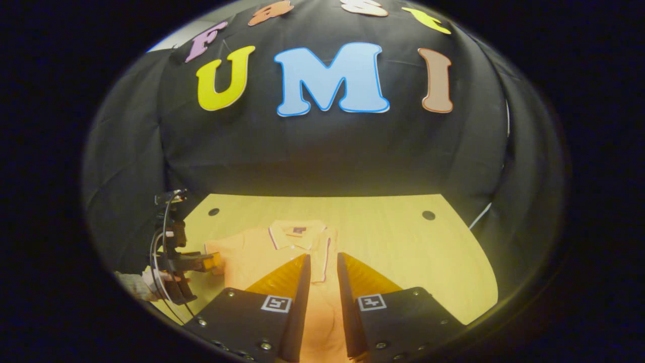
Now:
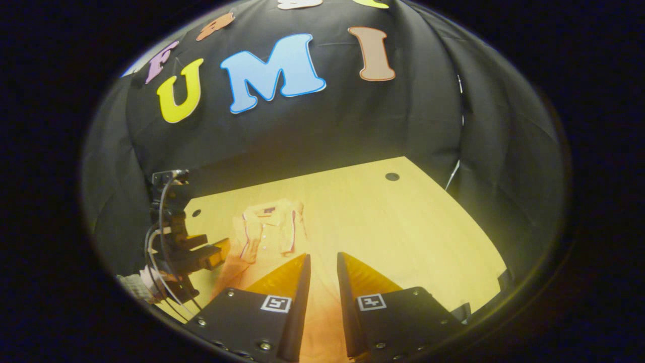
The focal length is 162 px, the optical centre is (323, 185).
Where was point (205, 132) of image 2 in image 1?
[243, 129]
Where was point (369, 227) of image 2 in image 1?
[402, 267]
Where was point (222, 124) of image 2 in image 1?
[265, 124]
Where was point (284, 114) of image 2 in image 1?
[337, 129]
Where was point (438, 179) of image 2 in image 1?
[468, 222]
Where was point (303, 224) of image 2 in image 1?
[336, 253]
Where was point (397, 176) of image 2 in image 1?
[433, 216]
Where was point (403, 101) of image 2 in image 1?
[454, 138]
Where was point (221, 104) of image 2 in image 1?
[268, 102]
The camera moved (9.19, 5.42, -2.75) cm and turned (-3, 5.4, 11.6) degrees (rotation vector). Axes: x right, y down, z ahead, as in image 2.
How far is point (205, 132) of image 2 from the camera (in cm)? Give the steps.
In image 1: (243, 129)
Lens distortion: too large to triangulate
Estimated depth: about 50.7 cm
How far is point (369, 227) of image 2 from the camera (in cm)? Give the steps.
In image 1: (402, 267)
Lens distortion: too large to triangulate
Estimated depth: about 38.4 cm
